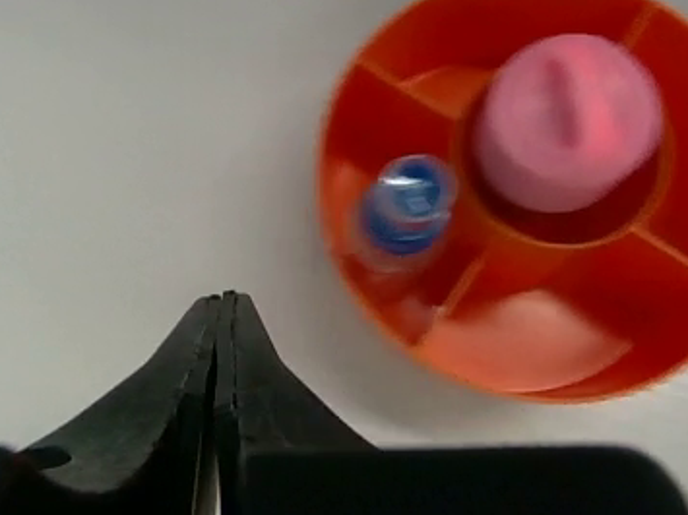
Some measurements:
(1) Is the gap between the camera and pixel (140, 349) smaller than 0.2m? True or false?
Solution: false
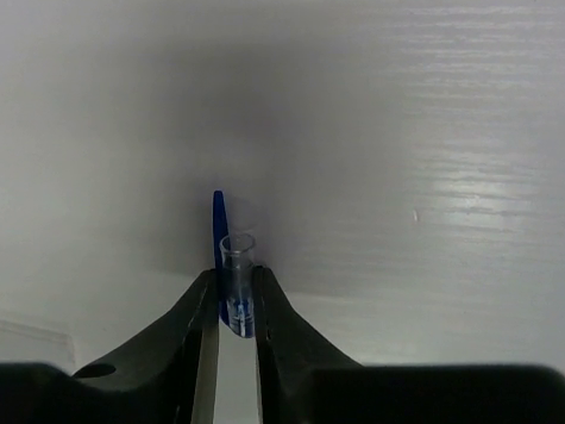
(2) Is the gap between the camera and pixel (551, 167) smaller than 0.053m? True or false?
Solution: false
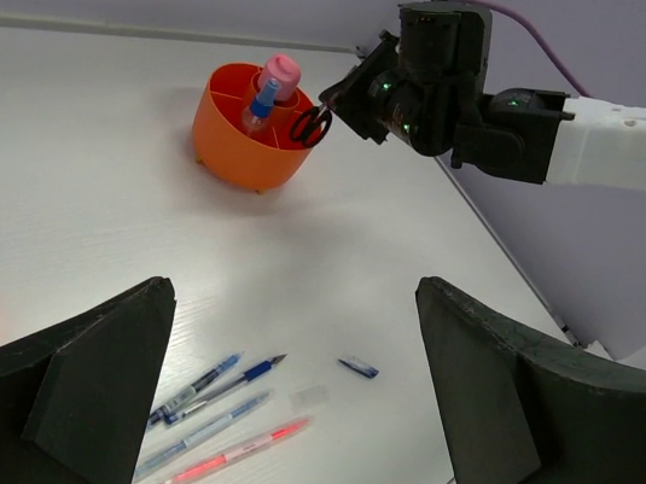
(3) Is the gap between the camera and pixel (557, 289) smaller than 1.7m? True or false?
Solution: true
